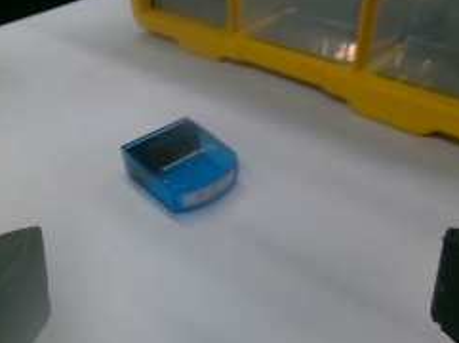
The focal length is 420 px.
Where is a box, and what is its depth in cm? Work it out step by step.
Pixel: (179, 164)
Endpoints: (142, 186), (225, 145)
Apparent span = sqrt((225 - 142)**2 + (186 - 145)**2) = 93 px
Physical span ~ 5.5 cm
Depth = focal length * physical span / apparent span = 420 * 5.5 / 93 = 24.8 cm
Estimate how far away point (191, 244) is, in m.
0.22
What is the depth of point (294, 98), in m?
0.32
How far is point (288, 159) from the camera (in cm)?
26.2
